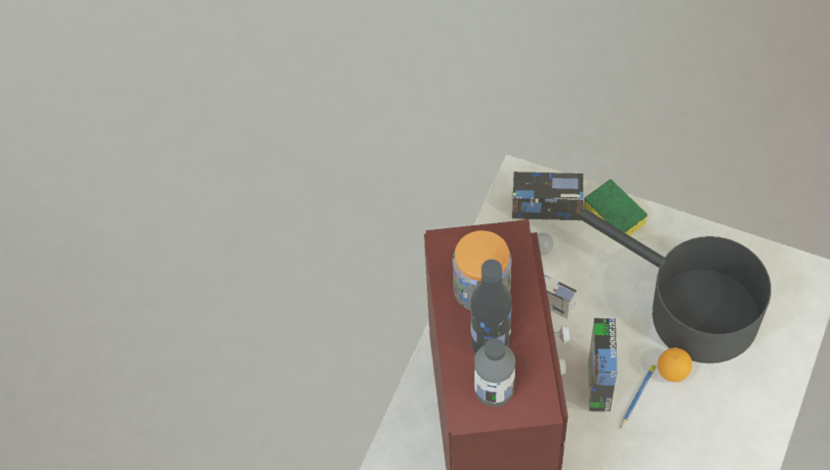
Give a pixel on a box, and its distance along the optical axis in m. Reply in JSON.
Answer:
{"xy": [547, 196], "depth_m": 2.919}

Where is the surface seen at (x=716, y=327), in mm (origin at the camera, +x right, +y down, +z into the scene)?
(545, 167, 2845)

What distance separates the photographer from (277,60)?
161.04 inches

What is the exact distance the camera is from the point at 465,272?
2381 millimetres

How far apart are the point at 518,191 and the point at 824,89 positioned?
138.2 cm

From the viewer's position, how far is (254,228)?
3829 millimetres

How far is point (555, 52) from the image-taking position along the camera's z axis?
160.36 inches

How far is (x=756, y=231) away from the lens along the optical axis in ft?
12.39

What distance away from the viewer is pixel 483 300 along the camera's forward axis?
2.29 metres

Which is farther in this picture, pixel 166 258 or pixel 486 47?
pixel 486 47

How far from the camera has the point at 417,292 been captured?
372.3cm

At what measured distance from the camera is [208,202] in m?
3.87

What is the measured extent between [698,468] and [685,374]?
16.5 cm

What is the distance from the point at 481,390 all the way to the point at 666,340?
0.58 m

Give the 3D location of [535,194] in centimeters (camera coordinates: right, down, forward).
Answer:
(22.4, -7.5, 292.2)

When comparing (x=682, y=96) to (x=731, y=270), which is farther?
(x=682, y=96)

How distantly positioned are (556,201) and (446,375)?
2.014 feet

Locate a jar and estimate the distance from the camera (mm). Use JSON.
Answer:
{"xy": [473, 259], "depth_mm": 2388}
